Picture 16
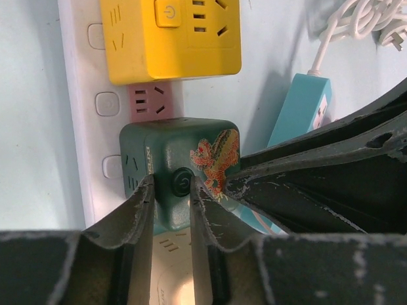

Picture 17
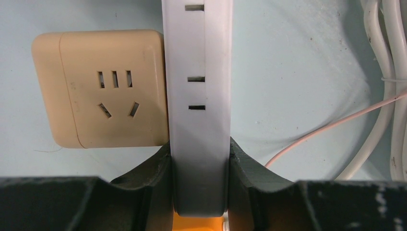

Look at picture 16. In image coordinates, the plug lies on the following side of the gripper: right.
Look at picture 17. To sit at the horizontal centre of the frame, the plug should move right.
